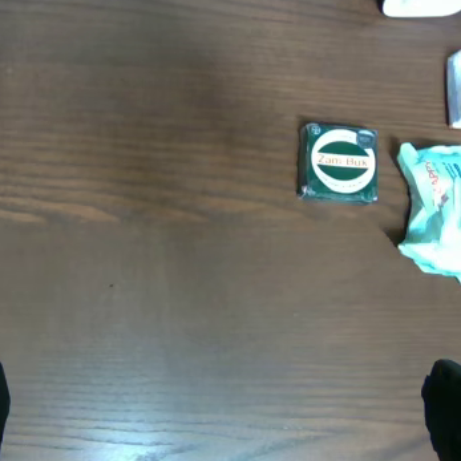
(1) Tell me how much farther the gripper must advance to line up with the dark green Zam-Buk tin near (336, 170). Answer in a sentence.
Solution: I'd say 27.8 cm.
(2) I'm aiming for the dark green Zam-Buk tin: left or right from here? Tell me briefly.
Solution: Right.
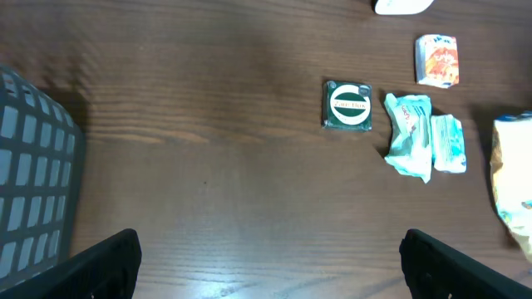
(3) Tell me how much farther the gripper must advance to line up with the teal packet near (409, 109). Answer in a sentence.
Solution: I'd say 28.6 cm.
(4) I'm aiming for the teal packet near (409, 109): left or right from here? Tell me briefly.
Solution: Right.
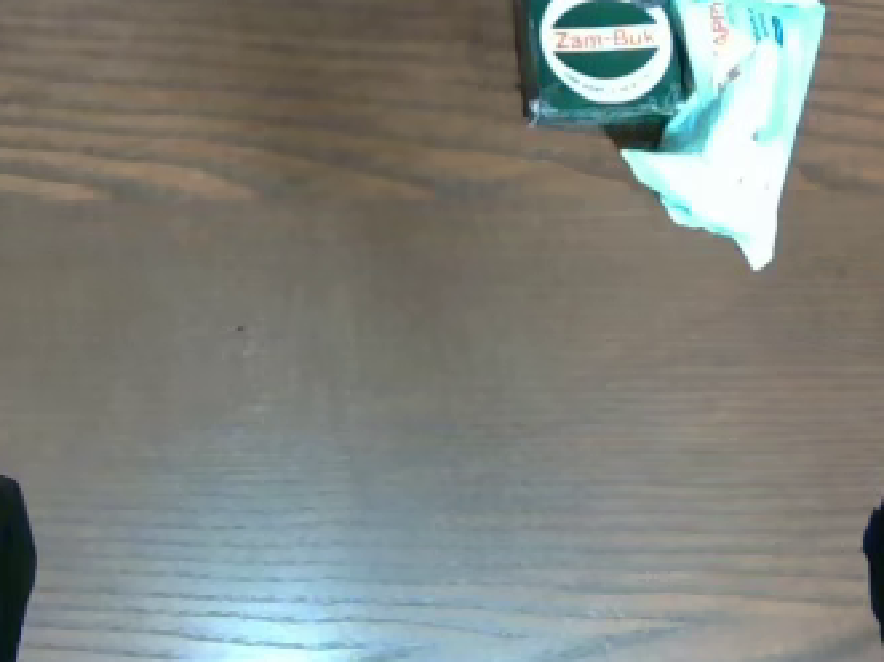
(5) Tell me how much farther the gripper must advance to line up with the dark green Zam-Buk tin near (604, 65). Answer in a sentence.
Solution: I'd say 28.2 cm.
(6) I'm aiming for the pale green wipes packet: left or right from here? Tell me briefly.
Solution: Right.
